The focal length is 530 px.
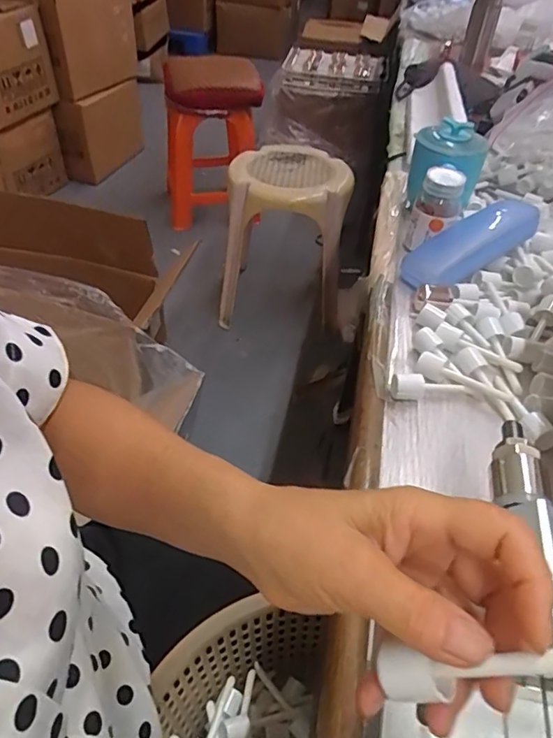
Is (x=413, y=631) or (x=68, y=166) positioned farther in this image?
(x=68, y=166)

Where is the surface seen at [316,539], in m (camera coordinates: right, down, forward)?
(0.014, 0.061, 0.189)

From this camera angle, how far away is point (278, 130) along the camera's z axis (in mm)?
2627

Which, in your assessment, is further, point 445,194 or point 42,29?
point 42,29

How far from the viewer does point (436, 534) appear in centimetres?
19.1

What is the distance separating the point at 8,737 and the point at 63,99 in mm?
2328

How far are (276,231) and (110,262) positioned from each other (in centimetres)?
85.7

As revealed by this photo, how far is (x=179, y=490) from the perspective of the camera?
0.813 feet

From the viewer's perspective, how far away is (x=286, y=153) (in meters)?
1.525

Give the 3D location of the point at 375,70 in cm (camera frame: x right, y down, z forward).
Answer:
(48.2, -144.6, 255.1)

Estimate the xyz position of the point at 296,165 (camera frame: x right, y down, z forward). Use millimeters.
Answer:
(55, -563, 1456)

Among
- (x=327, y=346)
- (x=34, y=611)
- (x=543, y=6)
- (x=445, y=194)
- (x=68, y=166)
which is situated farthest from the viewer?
(x=68, y=166)

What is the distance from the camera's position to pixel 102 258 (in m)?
1.236

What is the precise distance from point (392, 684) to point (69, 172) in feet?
7.801

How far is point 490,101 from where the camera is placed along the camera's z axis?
3.179 ft

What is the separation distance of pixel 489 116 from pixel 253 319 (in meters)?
0.886

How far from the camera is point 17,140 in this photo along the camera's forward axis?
6.550ft

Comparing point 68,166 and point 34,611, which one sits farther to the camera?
point 68,166

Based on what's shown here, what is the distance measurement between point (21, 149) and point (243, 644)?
211.0 centimetres

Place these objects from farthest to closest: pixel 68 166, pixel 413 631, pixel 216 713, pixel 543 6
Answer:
pixel 68 166
pixel 543 6
pixel 216 713
pixel 413 631

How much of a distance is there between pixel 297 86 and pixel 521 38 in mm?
1312

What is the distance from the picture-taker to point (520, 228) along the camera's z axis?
1.762ft

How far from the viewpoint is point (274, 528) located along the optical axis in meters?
0.200
